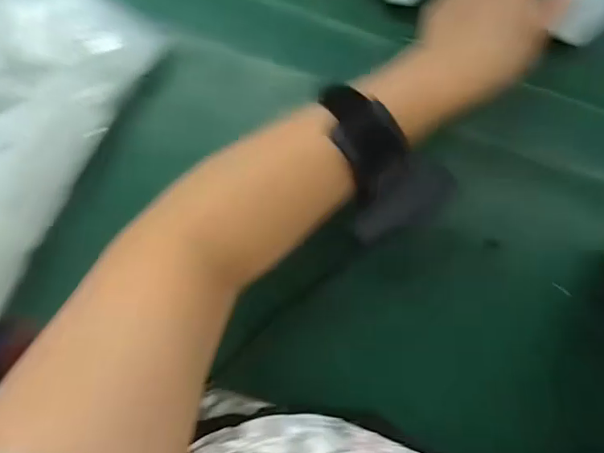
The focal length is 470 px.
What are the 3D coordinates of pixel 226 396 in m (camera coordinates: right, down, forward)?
(-0.059, 0.135, 0.395)

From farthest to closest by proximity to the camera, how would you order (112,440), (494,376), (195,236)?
(494,376)
(195,236)
(112,440)

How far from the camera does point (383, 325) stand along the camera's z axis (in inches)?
17.41

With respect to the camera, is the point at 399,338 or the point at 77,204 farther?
the point at 399,338

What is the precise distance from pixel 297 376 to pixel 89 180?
0.813ft

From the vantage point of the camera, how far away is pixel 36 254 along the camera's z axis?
364mm

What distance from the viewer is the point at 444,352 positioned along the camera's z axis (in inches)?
16.03

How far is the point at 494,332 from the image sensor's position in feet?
1.250

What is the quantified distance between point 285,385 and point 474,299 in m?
0.191

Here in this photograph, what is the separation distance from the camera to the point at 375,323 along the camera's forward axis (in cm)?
44.6

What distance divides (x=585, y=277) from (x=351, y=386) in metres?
0.222

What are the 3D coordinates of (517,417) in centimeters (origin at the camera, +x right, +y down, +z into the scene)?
(16.6, 14.6, 35.7)

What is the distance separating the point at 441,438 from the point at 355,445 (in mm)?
197

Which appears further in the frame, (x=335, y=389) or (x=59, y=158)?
(x=335, y=389)

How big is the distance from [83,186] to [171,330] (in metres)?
0.182

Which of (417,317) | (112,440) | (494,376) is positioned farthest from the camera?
(417,317)

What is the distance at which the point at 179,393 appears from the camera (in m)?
0.235

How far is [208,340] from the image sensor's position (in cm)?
25.3

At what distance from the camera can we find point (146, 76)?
0.368 meters

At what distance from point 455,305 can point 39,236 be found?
13.06 inches

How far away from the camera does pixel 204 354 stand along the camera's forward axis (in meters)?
0.251

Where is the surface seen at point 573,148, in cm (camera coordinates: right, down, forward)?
(24.9, -7.1, 41.0)
